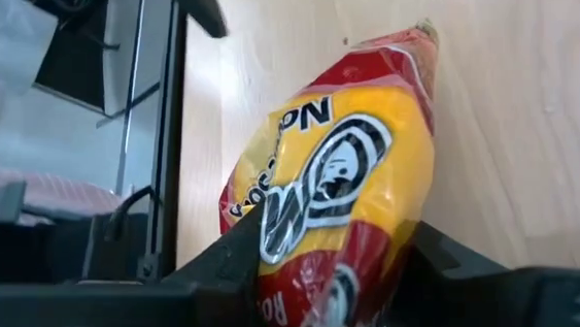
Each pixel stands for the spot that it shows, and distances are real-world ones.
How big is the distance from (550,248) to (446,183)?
1.45 inches

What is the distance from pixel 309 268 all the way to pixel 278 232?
11mm

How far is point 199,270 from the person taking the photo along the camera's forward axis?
0.202ft

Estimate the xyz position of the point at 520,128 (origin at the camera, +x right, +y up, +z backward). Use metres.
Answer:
(0.082, 0.012, -0.118)

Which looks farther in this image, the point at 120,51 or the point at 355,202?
the point at 120,51

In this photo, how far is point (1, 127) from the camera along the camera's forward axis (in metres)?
2.169

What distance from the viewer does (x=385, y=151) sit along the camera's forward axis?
64 mm

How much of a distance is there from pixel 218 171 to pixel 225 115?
0.039m

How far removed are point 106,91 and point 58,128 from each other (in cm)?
41.1

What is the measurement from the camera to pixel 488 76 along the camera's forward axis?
129 millimetres

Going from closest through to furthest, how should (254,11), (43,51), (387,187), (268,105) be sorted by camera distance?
(387,187), (268,105), (254,11), (43,51)

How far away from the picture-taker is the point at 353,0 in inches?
7.13

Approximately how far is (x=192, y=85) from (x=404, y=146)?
0.228m

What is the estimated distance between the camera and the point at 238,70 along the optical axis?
22.8 centimetres

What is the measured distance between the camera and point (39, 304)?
0.034 m

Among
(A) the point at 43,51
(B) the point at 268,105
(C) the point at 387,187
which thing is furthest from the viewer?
(A) the point at 43,51

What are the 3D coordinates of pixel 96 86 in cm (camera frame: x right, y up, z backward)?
(-137.6, 54.8, -232.4)

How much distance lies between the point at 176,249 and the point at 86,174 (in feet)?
7.892

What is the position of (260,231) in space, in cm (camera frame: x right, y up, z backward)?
(-0.7, -1.6, -7.8)

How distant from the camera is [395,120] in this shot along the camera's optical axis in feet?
0.213

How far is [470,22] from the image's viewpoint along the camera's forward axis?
0.456 ft

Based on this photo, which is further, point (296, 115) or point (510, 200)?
point (510, 200)

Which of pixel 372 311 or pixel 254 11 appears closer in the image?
pixel 372 311
